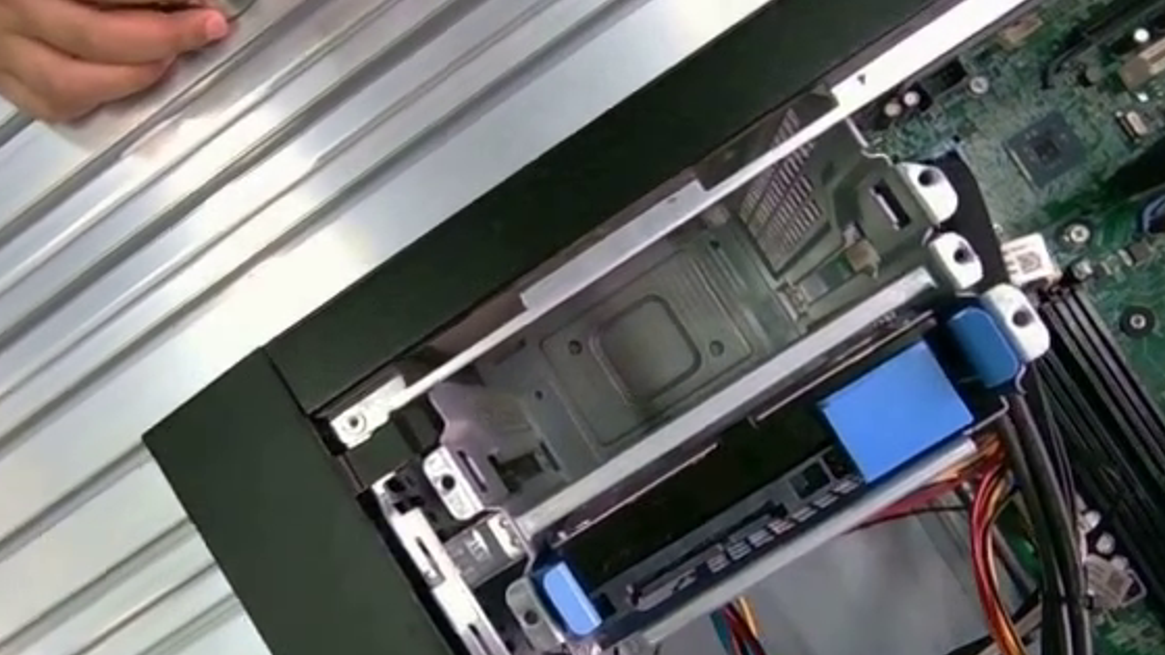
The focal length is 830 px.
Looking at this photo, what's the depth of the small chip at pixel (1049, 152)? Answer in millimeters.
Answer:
301 mm
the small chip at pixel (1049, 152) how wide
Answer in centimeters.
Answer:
2.2 cm
